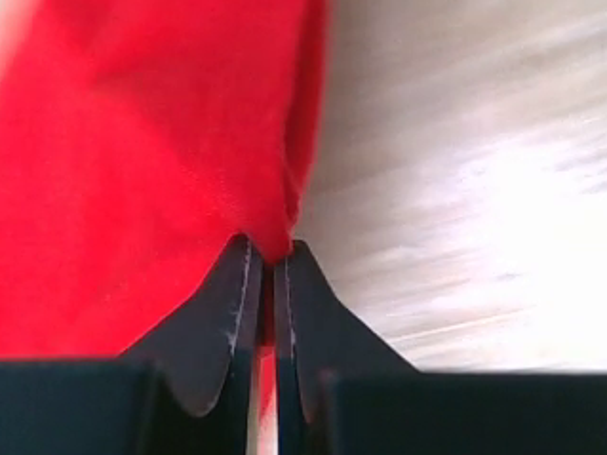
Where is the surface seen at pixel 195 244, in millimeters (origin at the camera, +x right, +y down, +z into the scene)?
(-41, 6, 280)

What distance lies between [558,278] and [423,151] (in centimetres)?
6.3

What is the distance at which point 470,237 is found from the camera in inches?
10.28

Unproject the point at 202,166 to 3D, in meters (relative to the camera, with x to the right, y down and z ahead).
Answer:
(-0.036, -0.022, 0.261)

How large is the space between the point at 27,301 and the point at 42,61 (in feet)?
0.364

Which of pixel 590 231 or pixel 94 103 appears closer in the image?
pixel 590 231

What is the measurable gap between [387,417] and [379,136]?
0.751 feet

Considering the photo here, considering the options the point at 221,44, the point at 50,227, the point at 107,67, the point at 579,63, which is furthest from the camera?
the point at 50,227

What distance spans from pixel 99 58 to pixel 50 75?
0.029m

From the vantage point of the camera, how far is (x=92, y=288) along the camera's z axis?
31.6 cm

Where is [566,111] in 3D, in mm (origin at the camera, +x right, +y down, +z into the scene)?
(82, -37, 234)

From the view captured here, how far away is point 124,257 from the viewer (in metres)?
0.302

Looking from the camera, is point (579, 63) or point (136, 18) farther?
point (136, 18)

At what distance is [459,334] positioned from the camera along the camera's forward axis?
0.909 ft

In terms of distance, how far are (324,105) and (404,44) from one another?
3.6cm

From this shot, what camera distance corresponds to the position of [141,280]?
30.0cm

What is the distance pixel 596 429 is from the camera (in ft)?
0.110

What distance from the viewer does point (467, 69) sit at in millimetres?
239

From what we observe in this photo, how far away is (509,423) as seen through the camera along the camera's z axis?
3.4cm

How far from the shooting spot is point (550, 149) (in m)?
0.240

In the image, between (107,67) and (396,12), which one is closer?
(396,12)

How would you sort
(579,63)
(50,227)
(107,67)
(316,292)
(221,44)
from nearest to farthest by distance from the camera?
(316,292) → (579,63) → (221,44) → (107,67) → (50,227)

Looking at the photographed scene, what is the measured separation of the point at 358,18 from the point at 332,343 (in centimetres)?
17.5
